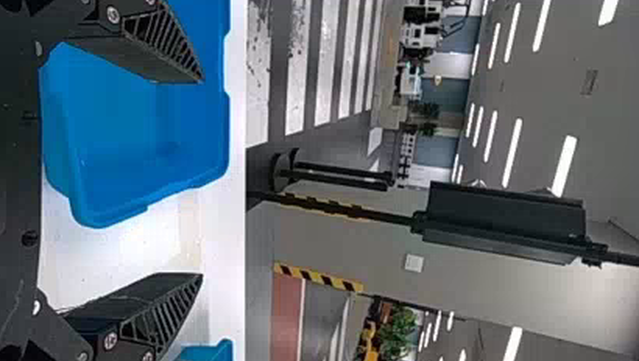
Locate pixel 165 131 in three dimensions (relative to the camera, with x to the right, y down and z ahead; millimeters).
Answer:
(-219, -70, 482)

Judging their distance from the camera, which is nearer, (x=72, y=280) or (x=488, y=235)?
(x=72, y=280)

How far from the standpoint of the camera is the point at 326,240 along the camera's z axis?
2.749m

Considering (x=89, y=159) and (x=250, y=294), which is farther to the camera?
(x=250, y=294)

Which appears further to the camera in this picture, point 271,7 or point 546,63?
point 546,63

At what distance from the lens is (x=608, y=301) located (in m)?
2.181

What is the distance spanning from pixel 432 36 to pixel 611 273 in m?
8.367

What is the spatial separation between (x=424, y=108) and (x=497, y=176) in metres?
6.145

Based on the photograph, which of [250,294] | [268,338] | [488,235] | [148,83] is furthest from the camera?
[268,338]

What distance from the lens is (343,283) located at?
278.7 centimetres

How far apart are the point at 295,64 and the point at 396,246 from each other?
1.670 metres

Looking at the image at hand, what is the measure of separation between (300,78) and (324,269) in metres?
1.645

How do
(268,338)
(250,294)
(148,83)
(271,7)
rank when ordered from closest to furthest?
(148,83), (271,7), (250,294), (268,338)

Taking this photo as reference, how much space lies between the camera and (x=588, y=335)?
89.48 inches

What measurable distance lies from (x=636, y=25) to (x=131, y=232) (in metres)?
4.146

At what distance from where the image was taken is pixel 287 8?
8.056 ft

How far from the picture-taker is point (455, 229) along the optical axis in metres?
1.649

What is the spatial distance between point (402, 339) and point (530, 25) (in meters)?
8.665

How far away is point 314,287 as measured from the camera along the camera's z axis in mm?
4471

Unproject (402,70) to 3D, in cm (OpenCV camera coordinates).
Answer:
(221.4, -292.3, 888.0)

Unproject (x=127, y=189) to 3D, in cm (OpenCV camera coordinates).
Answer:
(-21.4, 0.9, 37.6)

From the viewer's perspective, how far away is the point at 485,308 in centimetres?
246.4

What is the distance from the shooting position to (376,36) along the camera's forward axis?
5.899 meters
